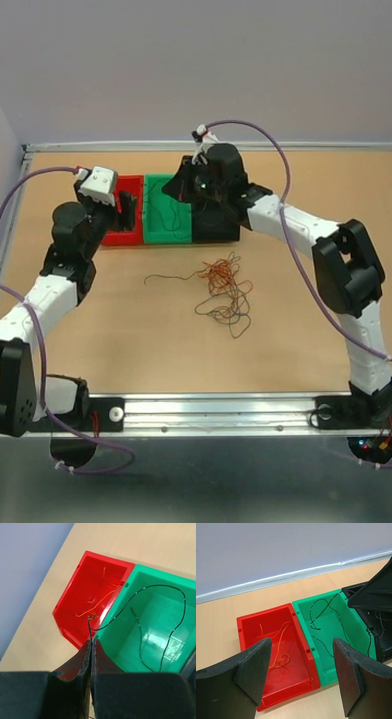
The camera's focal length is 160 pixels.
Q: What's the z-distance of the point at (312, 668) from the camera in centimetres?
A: roughly 27.8 cm
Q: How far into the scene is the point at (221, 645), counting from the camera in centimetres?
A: roughly 39.7 cm
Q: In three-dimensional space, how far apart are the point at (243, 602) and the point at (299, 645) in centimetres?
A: roughly 23.5 cm
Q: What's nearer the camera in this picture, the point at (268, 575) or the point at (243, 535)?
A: the point at (243, 535)
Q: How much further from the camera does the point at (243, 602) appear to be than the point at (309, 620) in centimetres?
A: roughly 6.7 cm
